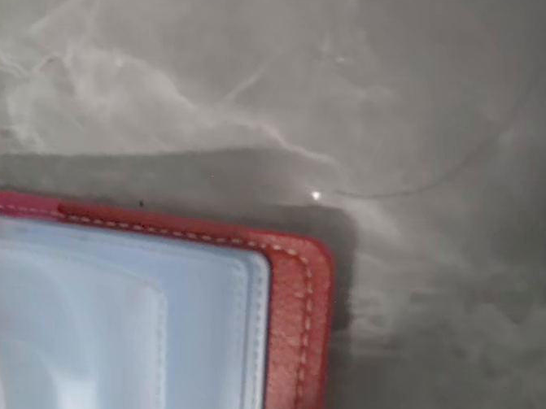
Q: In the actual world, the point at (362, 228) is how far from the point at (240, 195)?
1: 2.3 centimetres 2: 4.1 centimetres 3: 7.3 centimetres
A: 1
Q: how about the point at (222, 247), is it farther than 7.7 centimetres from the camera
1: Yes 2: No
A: 1
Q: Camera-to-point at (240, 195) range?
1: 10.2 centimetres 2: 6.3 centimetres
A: 1
